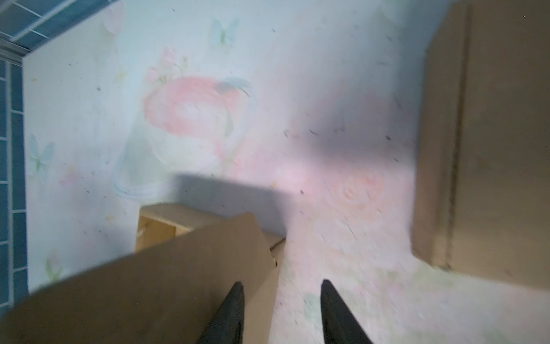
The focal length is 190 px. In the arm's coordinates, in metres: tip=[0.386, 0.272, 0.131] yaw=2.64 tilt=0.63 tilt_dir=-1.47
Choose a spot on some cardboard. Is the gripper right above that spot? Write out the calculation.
Cardboard: at (482, 220)
Going straight down, the gripper lands at: (320, 236)
Gap right in the image ~ 0.107 m
Gap up in the image ~ 0.028 m
Image right, in the arm's axes = (cos(yaw), sin(yaw)) = (cos(2.64), sin(2.64)) = (-0.877, 0.481)
Image up, in the arm's axes = (-sin(yaw), cos(yaw)) = (-0.481, -0.877)
Move = gap right * image right + gap up * image up = 0.107 * (-0.877, 0.481) + 0.028 * (-0.481, -0.877) = (-0.107, 0.027) m
Target = tip + move = (0.386, 0.272) + (-0.107, 0.027) = (0.279, 0.299) m
Length of the move = sqrt((-0.107)**2 + 0.027**2) = 0.110 m
Lined up (within 0.02 m)? 0.110 >= 0.02, so no
